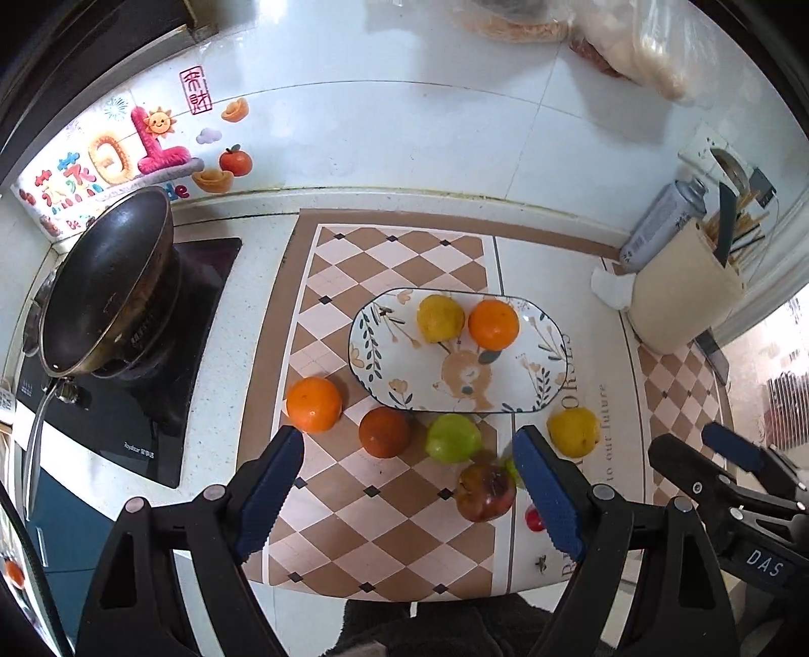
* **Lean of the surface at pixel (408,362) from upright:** 90°
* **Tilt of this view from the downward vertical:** 27°
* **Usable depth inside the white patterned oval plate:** 2 centimetres
